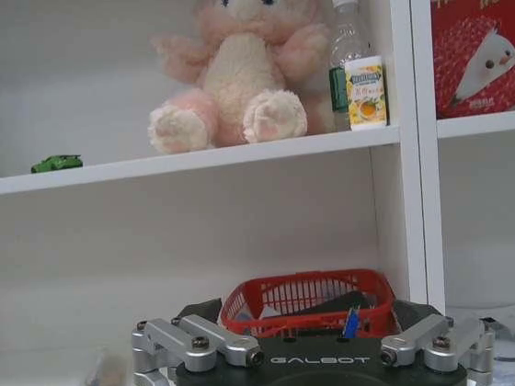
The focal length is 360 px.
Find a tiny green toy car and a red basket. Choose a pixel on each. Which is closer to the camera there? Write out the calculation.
Tiny green toy car: pixel (55, 163), depth ≈ 48.9 cm
Red basket: pixel (308, 295), depth ≈ 65.2 cm
Compare the depths: 48.9 < 65.2
Closer: tiny green toy car
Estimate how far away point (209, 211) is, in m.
0.651
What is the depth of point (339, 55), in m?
0.460
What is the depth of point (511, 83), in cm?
50.1
